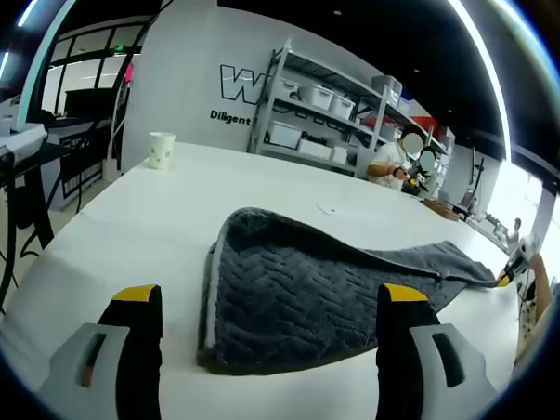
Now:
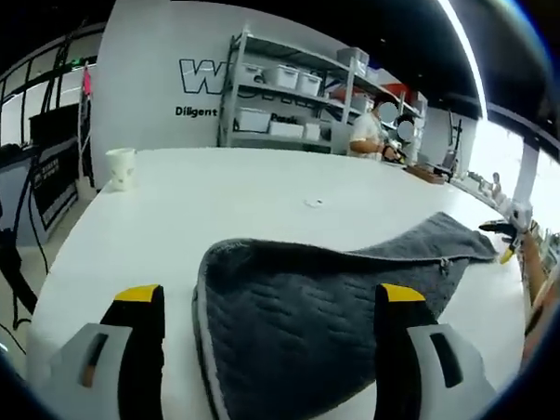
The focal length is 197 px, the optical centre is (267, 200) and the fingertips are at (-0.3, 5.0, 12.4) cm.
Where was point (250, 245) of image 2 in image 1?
[268, 216]
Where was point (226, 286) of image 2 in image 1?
[242, 244]
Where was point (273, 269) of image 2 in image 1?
[281, 242]
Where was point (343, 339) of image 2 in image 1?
[330, 306]
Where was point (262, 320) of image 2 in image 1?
[266, 276]
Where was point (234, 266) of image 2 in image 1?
[253, 229]
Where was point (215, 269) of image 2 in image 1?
[236, 229]
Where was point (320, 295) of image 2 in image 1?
[317, 270]
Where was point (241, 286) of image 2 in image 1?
[253, 249]
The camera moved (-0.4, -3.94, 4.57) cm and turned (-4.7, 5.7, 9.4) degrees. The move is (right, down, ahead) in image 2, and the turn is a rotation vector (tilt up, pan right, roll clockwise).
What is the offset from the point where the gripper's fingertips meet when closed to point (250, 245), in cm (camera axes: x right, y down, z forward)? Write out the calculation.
Match in image 1: (268, 216)
Lens distortion: small
With the camera's turn undone = (268, 216) rotated by (4.7, -5.7, -9.4) degrees = (250, 201)
Disparity in y = 201 - 245 = -44 px
Pixels from centre = 201 - 200 = 1 px
Depth = (focal length * move down - pixels from centre * move ahead) / disparity = (197 * (-3.94) - 1 * 4.57) / (-44) = (-776.18 - 4.57) / (-44) = -780.75 / (-44) = 17.7 cm
Right of the camera = (x - centre x) * depth / focal length = (250 - 267) * 17.7 / 197 = -1.5 cm
Down from the camera = (y - centre y) * depth / focal length = (245 - 200) * 17.7 / 197 = 4.0 cm
Offset = (right, down, depth) - fingertips = (-1.5, 4.0, 17.7) - (-0.3, 5.0, 12.4) = (-1.2, -1.0, 5.3) cm
Between the fingers? no
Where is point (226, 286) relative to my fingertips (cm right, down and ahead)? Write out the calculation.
Match in image 1: (242, 244)
Lens distortion: too large to triangulate
Depth: about 16.9 cm
Right of the camera: about -3.9 cm
Down from the camera: about 8.0 cm
Offset = (right, down, depth) - fingertips = (-3.9, 8.0, 16.9) - (-0.3, 5.0, 12.4) = (-3.6, 3.0, 4.5) cm
Between the fingers? no
